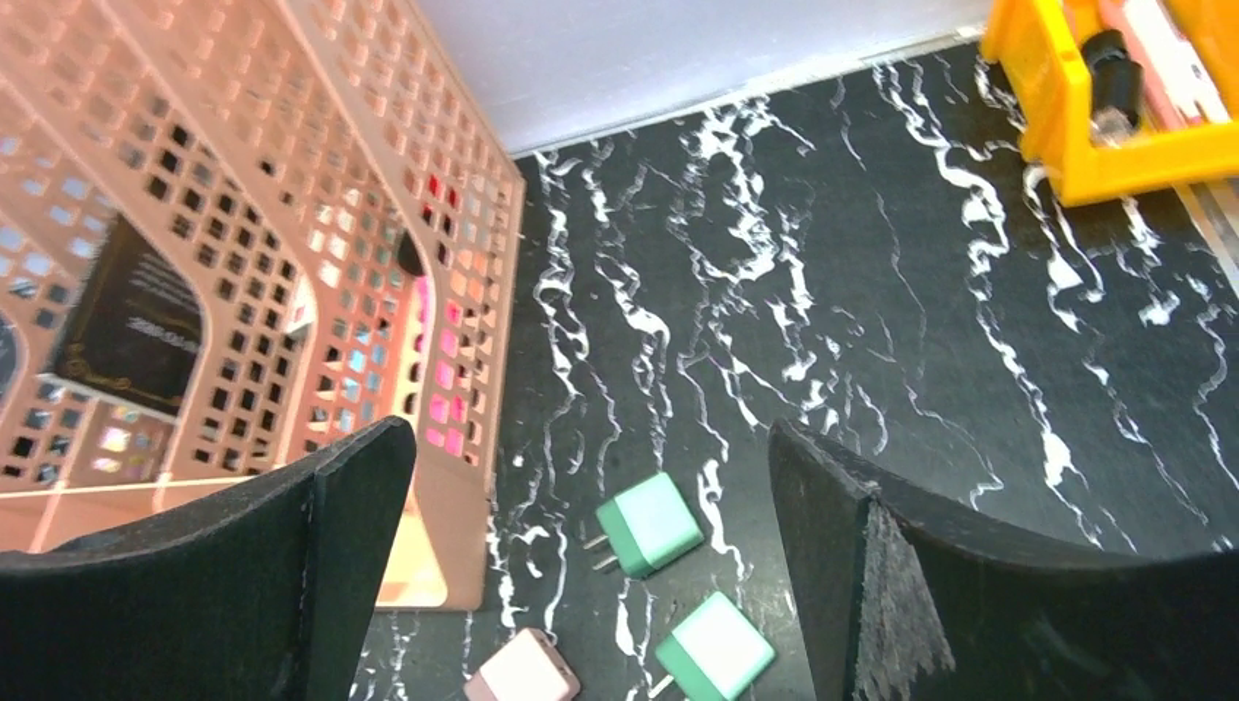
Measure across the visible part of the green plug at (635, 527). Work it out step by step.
True size ≈ 4.4 cm
Edge pixels: (617, 495), (659, 568)
Size in the image = √((659 - 617)² + (568 - 495)²) = 84 px
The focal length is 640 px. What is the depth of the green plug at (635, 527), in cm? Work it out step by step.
Distance = focal length × true size / size in the image = 640 × 4.4 / 84 = 33.5 cm
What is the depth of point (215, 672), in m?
0.076
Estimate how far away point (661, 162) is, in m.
0.473
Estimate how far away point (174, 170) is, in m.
0.393
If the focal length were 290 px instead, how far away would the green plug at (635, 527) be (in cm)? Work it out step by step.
Distance = focal length × true size / size in the image = 290 × 4.4 / 84 = 15.2 cm
